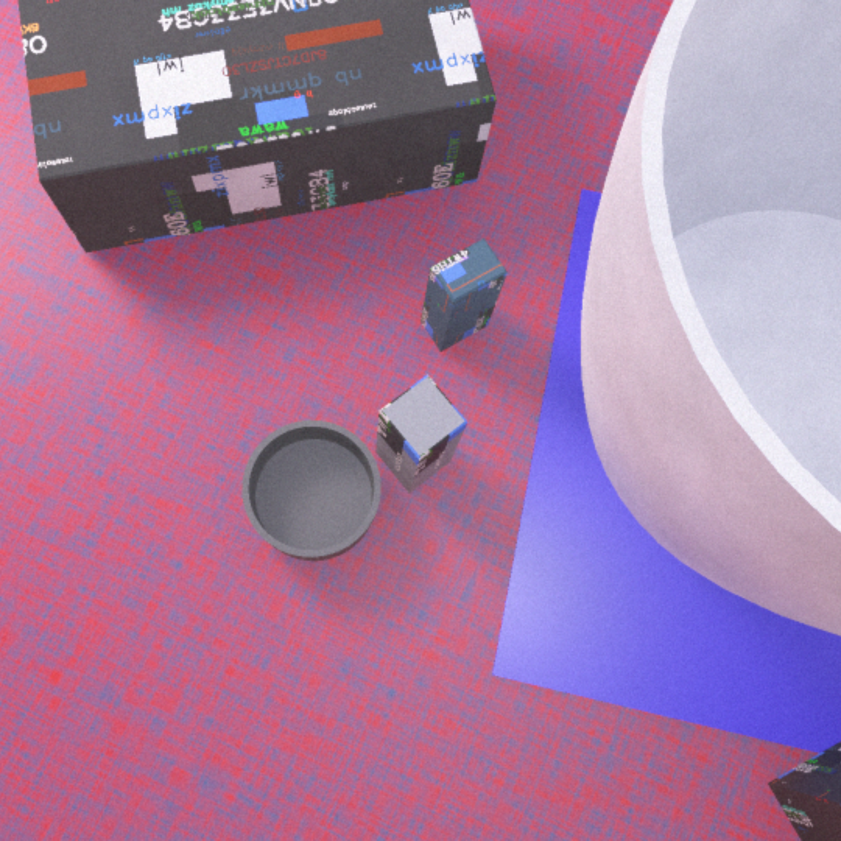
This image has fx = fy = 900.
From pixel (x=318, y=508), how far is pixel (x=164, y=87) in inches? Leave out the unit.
7

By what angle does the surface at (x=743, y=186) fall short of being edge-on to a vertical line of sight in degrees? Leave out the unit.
16

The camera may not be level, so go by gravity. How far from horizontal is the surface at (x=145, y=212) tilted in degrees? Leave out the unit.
90

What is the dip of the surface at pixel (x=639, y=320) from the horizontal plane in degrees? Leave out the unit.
88

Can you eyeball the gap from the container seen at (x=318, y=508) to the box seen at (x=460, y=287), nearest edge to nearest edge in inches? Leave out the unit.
2

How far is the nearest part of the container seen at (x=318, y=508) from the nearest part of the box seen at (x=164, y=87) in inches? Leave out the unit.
4

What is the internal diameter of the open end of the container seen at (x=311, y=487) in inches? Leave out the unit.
2

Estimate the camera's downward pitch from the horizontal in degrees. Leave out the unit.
74

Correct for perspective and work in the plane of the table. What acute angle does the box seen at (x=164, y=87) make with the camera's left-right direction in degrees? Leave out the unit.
12

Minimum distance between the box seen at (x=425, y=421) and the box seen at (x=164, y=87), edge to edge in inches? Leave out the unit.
4

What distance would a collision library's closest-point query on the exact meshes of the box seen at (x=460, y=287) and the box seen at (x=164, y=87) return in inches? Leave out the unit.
2

